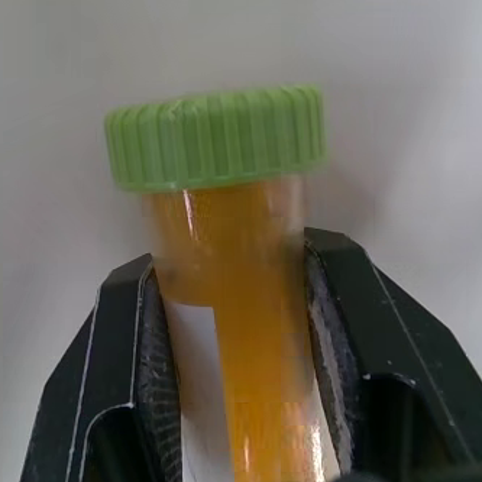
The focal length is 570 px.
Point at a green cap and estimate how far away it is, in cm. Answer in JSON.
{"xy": [209, 139], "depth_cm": 7.7}
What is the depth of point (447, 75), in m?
0.099
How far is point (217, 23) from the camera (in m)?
0.096
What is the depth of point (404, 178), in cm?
10.2
